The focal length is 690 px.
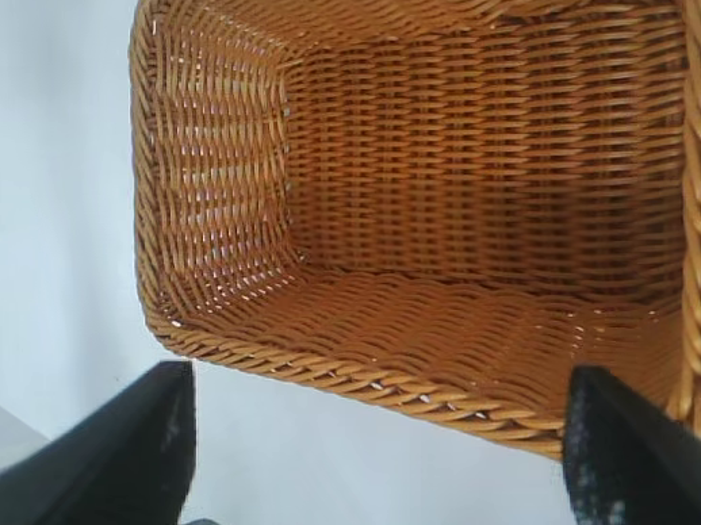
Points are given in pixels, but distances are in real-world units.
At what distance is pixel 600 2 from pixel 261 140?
0.634ft

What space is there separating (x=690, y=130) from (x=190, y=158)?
10.08 inches

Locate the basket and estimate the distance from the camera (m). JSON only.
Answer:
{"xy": [485, 192], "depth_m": 0.309}

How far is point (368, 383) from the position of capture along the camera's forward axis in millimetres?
258

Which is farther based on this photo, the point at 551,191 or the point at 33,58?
the point at 33,58

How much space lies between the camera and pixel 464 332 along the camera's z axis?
28.1 centimetres

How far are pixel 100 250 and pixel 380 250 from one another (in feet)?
0.937

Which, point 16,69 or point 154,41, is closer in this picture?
point 154,41

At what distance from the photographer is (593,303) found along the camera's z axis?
0.920 ft

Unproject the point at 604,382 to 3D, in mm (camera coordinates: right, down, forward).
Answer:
(40, 19, 110)

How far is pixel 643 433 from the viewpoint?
0.094 m

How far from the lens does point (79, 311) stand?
0.580 metres

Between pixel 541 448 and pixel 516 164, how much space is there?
0.137 metres

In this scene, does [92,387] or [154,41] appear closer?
[154,41]

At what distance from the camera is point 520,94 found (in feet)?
0.967

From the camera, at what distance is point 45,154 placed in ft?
1.929

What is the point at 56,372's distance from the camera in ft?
2.024

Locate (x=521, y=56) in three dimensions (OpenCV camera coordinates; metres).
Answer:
(0.073, -0.088, 0.291)
